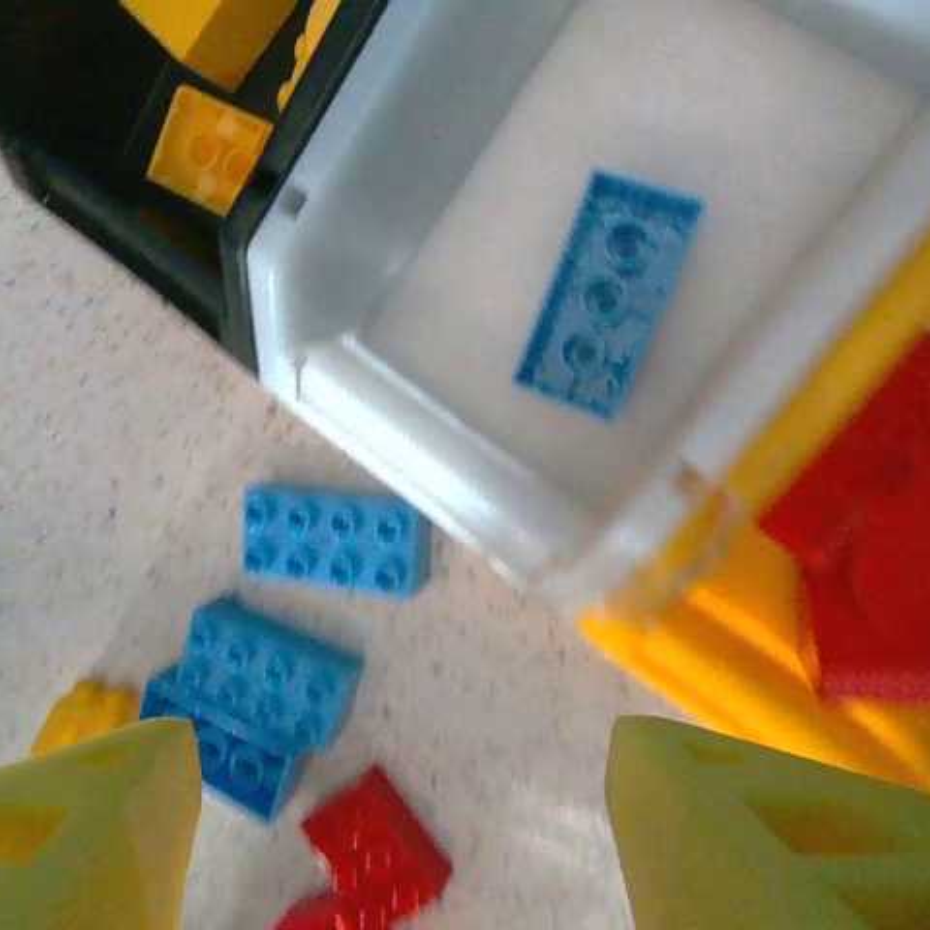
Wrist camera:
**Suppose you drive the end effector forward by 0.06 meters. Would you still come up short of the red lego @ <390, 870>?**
Yes

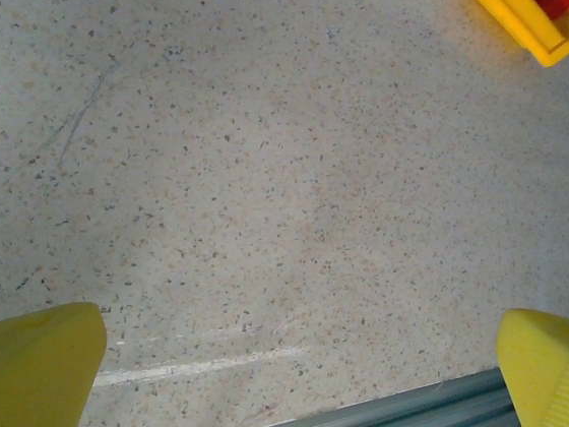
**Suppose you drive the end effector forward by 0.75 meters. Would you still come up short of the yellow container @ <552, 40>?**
No

